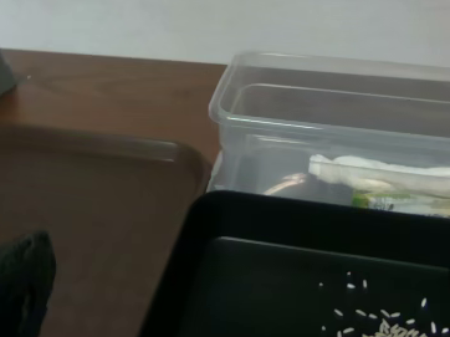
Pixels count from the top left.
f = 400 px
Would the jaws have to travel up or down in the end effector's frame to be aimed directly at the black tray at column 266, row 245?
Down.
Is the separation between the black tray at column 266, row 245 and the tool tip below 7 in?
No.
